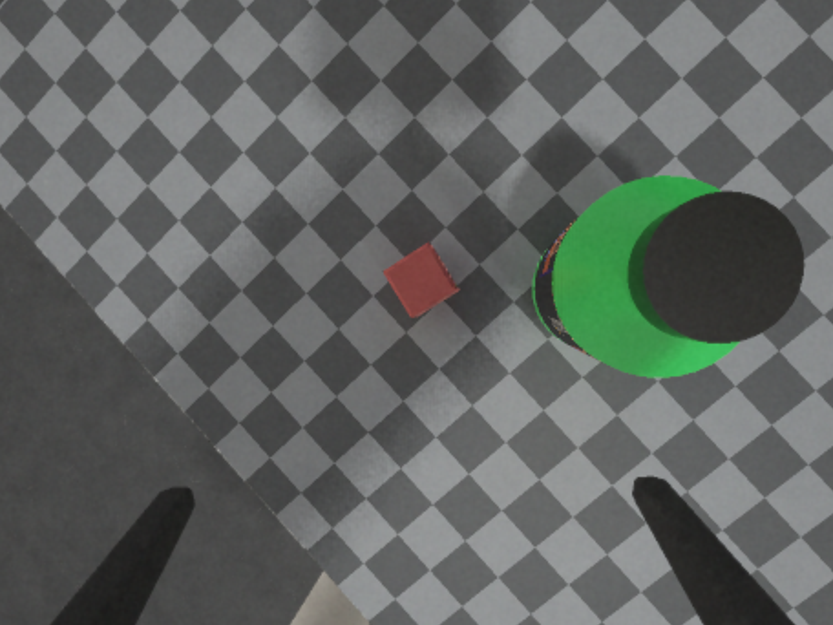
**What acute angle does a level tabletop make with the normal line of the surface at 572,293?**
Around 28°

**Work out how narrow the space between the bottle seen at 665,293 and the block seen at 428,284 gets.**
Around 3.1 cm

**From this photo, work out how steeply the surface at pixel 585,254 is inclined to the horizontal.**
Around 62°

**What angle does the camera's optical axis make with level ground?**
Around 82°

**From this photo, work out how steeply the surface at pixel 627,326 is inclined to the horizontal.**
Around 62°

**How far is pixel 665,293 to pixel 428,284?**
Around 12.4 cm

